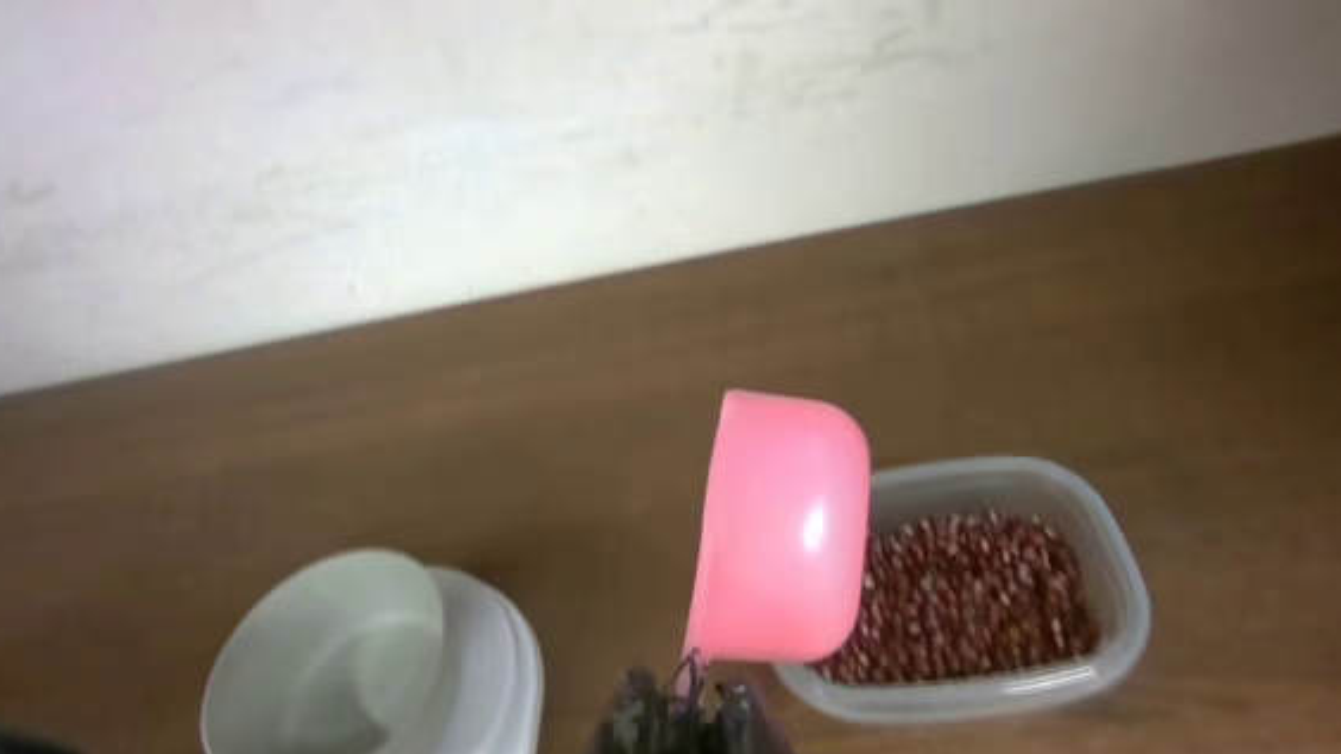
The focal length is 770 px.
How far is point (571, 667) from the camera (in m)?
0.43
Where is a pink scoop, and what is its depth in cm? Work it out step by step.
Pixel: (790, 467)
Edge pixels: (767, 659), (803, 400)
Apparent size = sqrt((803 - 767)^2 + (659 - 400)^2) = 261 px
Real size ≈ 3.6 cm
Depth = focal length * real size / apparent size = 770 * 3.6 / 261 = 10.6 cm
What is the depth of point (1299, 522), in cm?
40.0
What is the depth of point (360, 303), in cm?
67.5
